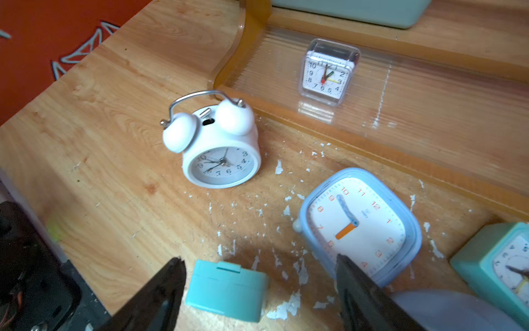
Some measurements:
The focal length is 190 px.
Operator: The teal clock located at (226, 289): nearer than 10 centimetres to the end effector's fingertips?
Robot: Yes
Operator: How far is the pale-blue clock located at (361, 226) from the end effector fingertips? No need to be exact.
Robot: 13 centimetres
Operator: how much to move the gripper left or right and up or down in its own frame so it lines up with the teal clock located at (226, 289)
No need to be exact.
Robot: 3 centimetres left, 6 centimetres down
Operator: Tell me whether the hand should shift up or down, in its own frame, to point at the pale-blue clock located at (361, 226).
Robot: Down
